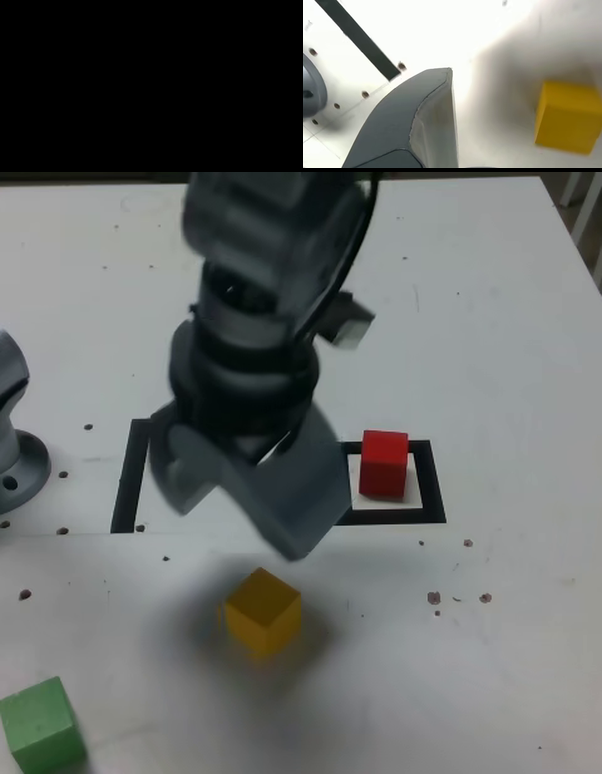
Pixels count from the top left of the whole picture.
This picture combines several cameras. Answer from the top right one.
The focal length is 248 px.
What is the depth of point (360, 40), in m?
0.24
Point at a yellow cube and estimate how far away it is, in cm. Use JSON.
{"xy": [568, 116], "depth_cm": 17.0}
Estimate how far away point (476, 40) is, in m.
0.20
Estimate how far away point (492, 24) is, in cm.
19.2
